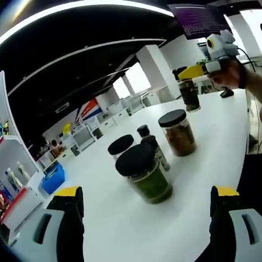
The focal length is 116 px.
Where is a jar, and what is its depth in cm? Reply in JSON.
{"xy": [120, 146], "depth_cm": 31.0}
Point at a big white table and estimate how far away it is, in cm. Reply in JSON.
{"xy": [208, 164], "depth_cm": 25.9}
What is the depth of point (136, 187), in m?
0.21
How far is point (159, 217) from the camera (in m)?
0.20
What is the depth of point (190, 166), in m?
0.28
